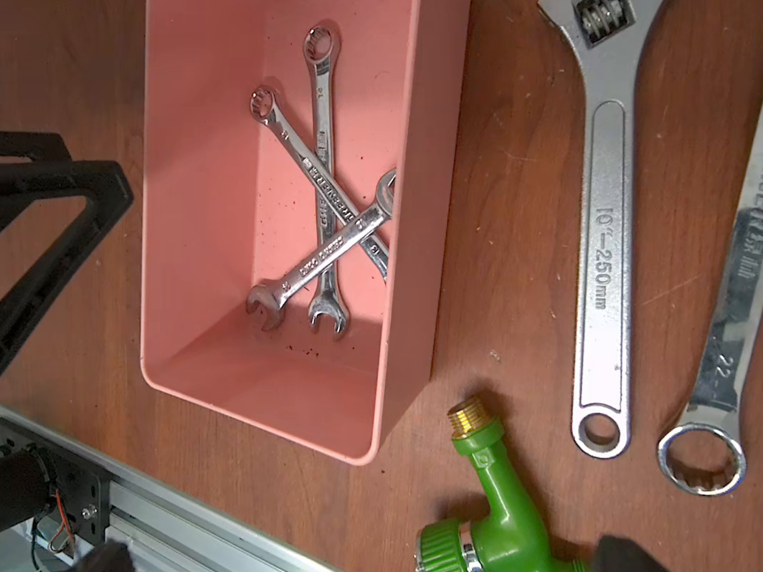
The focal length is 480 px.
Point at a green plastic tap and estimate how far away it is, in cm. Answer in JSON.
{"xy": [468, 553], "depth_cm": 24.6}
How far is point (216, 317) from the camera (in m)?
0.31
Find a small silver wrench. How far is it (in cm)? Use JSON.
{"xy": [267, 296], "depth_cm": 32.5}
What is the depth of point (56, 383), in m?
0.46
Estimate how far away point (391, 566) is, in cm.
30.7
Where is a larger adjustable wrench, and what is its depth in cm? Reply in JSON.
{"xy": [602, 9], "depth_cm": 21.2}
